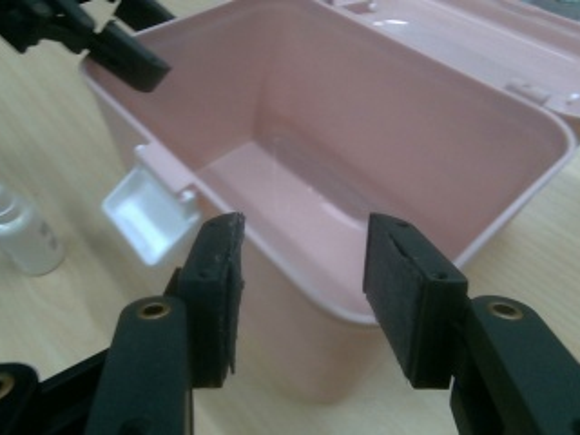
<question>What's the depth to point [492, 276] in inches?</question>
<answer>11.3 inches</answer>
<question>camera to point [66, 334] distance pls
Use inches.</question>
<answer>9.6 inches</answer>
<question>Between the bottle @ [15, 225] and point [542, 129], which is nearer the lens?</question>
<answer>point [542, 129]</answer>
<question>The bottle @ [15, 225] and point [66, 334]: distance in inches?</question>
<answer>3.0 inches</answer>
